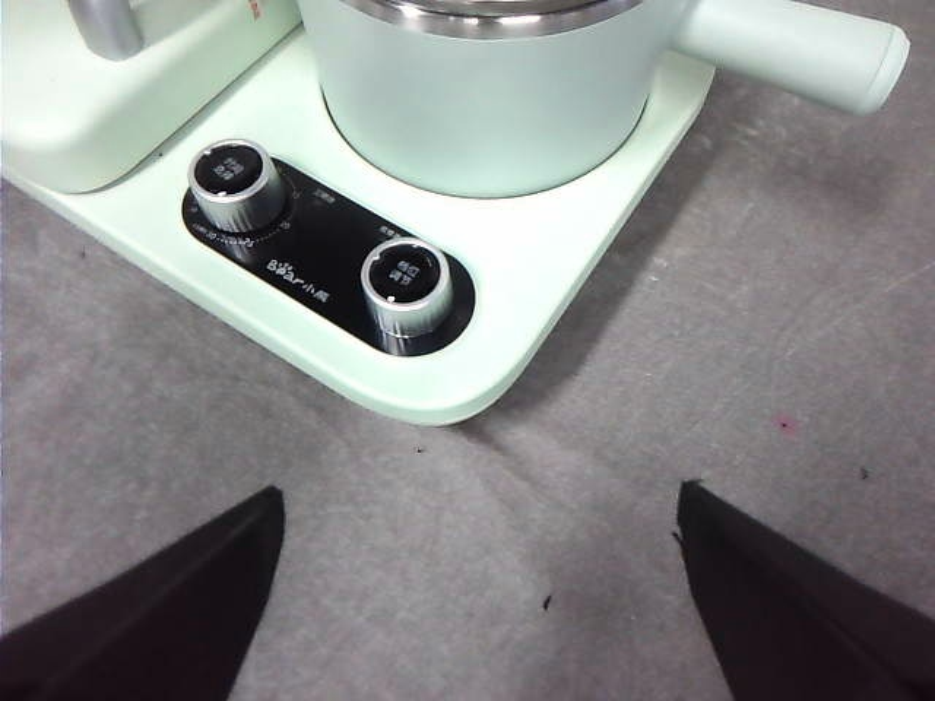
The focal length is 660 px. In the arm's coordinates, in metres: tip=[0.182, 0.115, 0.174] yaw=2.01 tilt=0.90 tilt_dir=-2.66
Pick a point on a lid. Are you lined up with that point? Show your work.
Lid: pixel (523, 22)
Spot straight below the gripper: (497, 626)
Error right in the picture ≈ 0.010 m
Error up in the picture ≈ 0.156 m
Picture right, in the arm's axes = (cos(yaw), sin(yaw)) = (cos(2.01), sin(2.01)) = (-0.425, 0.905)
Picture up, in the arm's axes = (-sin(yaw), cos(yaw)) = (-0.905, -0.425)
Move = error right × picture right + error up × picture up = 0.010 × (-0.425, 0.905) + 0.156 × (-0.905, -0.425) = (-0.145, -0.057) m
Goal = tip + move = (0.182, 0.115) + (-0.145, -0.057) = (0.037, 0.058) m
Length of the move = √((-0.145)² + (-0.057)²) = 0.156 m
Lined up (within 0.02 m)? 0.156 ≥ 0.02, so no
